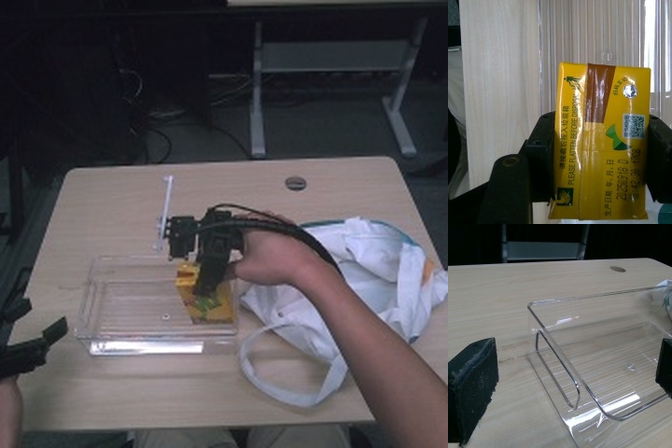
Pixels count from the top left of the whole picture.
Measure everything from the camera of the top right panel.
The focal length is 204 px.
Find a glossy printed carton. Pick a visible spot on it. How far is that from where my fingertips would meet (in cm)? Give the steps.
Where the fingertips would meet: pixel (593, 123), depth ≈ 11.2 cm
Glossy printed carton: pixel (602, 140), depth ≈ 7.1 cm
Forward = object depth - fingertip depth = 7.1 - 11.2 = -4.1 cm
Right of the fingertips ≈ 0.0 cm
Down from the fingertips ≈ 0.3 cm
Distance = √(forward² + right² + down²) = √((-4.1)² + 0.0² + 0.3²) = 4.1 cm
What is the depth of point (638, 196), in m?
0.071
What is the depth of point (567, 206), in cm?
7.1
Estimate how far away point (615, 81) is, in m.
0.072
